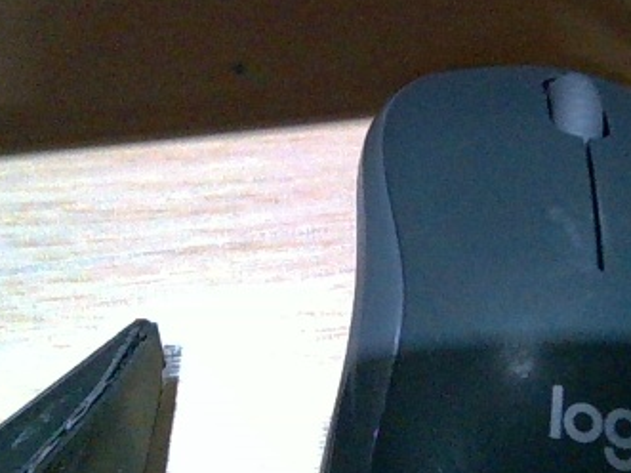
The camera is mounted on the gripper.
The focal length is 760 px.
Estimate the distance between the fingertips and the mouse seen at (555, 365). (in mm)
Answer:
16 mm.
